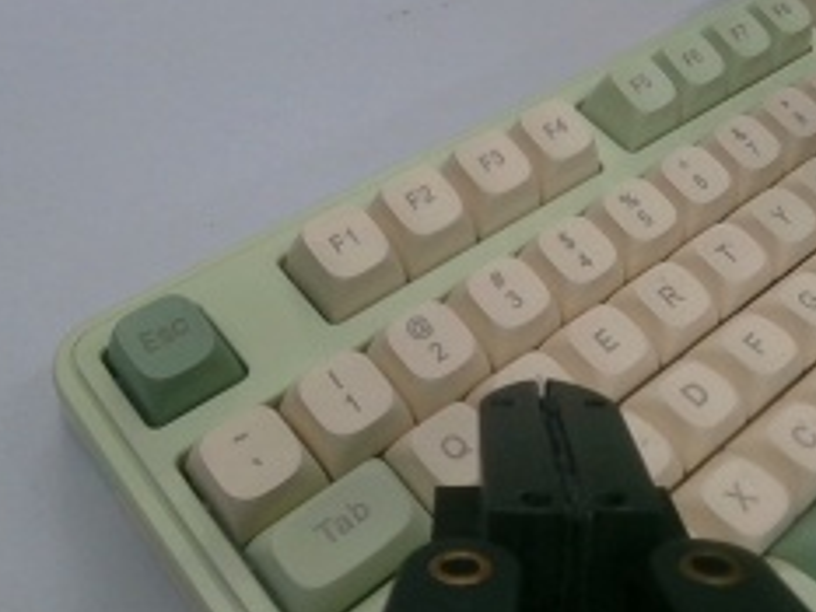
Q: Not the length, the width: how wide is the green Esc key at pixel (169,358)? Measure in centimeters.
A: roughly 1.8 cm
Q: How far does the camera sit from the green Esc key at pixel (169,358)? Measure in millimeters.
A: roughly 130 mm
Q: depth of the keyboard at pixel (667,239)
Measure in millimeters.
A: roughly 162 mm
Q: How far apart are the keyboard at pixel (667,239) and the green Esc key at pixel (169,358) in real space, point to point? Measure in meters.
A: roughly 0.103 m
